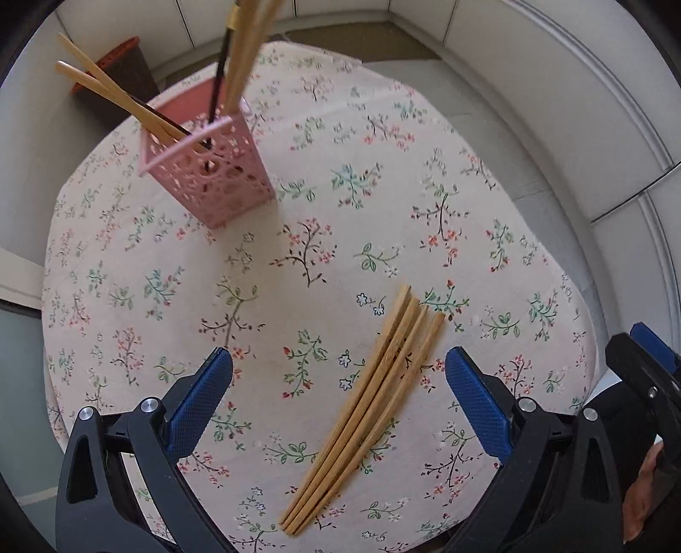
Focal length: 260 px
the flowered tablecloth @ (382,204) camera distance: 21.9 cm
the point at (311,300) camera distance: 19.9 cm
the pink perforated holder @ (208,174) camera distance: 15.3 cm
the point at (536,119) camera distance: 45.4 cm
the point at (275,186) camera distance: 22.2 cm
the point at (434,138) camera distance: 24.0 cm
